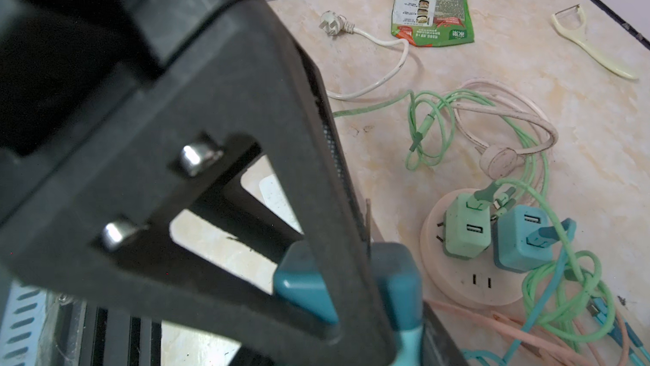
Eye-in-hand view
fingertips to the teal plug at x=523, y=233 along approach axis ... 0.113 metres
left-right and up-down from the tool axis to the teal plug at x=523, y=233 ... right: 0.141 metres, then down: 0.067 metres
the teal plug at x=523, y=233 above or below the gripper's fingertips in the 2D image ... above
